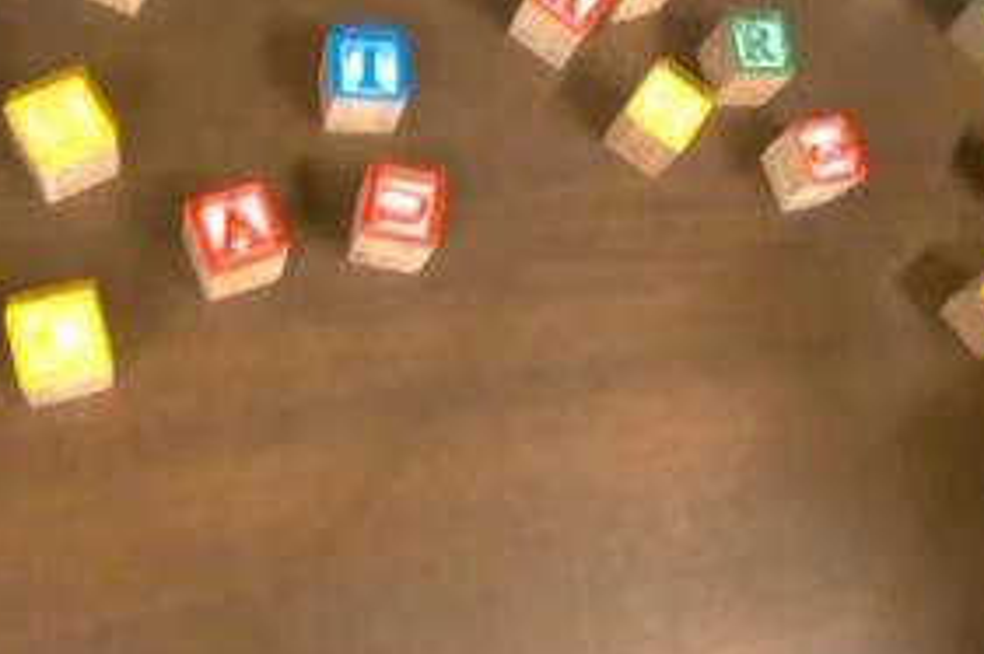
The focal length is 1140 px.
Question: need width of the yellow-faced block at <54, 316>
Use cm.
Answer: about 3.1cm

